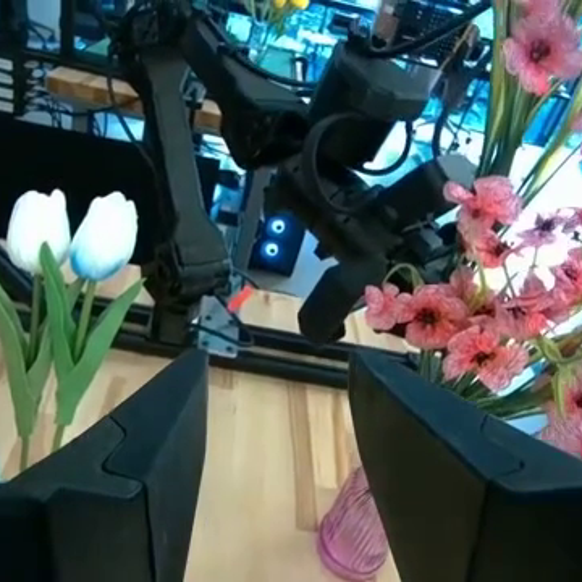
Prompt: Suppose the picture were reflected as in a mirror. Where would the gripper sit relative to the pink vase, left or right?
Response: right

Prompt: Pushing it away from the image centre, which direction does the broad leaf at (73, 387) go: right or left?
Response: left

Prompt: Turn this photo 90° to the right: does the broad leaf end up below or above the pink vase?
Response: above

